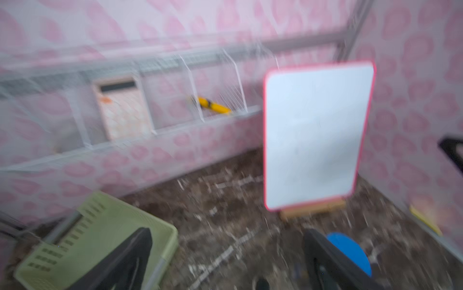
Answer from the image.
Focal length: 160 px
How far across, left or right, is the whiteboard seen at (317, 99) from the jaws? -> right: 19.8 centimeters
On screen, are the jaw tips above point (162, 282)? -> yes
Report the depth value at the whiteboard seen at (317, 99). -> 35.0 centimeters
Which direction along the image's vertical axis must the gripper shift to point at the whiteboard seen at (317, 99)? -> up
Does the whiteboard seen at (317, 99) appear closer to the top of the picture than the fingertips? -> yes
